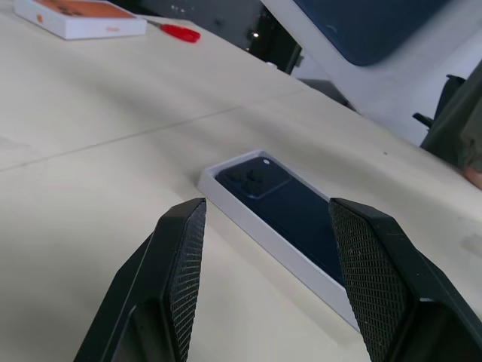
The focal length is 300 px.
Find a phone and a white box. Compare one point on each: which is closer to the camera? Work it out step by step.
Phone: pixel (285, 203), depth: about 24.1 cm
White box: pixel (72, 19), depth: about 40.6 cm
Depths: 24.1 < 40.6
Answer: phone
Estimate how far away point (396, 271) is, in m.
0.062
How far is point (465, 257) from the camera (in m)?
0.320
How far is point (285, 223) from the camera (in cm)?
22.1
